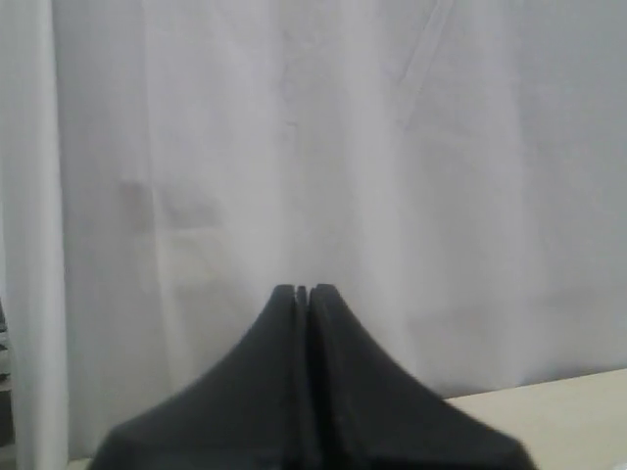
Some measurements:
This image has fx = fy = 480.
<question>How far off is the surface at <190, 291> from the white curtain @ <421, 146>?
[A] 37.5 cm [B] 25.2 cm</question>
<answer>[A]</answer>
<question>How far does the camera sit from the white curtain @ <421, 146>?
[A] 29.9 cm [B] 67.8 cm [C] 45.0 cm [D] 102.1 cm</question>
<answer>[B]</answer>
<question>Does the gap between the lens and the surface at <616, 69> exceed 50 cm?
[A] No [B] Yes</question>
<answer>[B]</answer>
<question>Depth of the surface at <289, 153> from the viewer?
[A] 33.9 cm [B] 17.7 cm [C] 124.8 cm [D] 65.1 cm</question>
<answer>[D]</answer>
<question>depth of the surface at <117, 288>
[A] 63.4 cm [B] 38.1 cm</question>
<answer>[A]</answer>
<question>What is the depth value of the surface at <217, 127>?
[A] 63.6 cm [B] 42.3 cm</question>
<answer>[A]</answer>
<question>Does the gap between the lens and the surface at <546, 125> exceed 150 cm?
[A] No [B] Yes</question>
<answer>[A]</answer>
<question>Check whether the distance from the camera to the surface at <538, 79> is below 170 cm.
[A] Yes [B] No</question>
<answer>[A]</answer>
